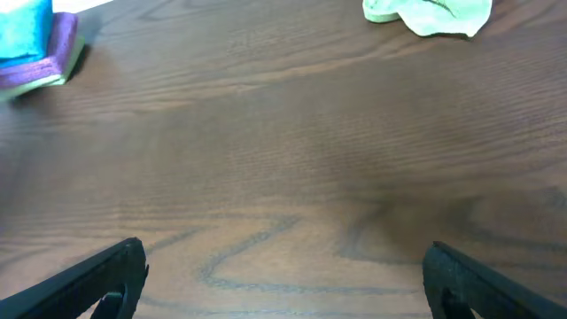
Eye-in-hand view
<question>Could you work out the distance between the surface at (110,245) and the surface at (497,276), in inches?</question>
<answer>approx. 14.1 inches</answer>
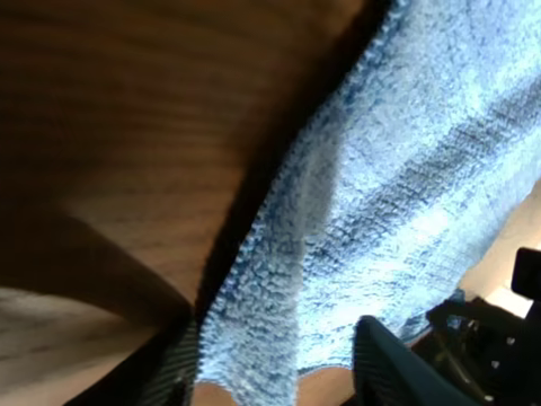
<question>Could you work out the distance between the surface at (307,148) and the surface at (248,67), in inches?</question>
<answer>approx. 1.0 inches</answer>
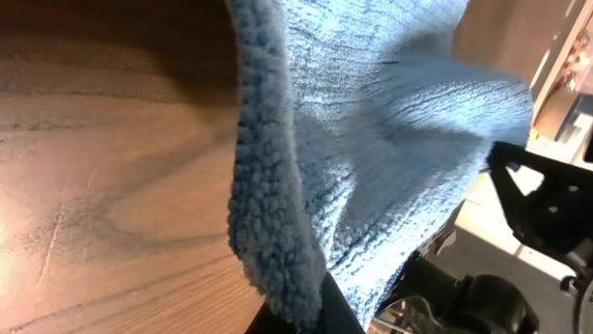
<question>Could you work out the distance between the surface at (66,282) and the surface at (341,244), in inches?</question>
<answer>approx. 4.3 inches</answer>
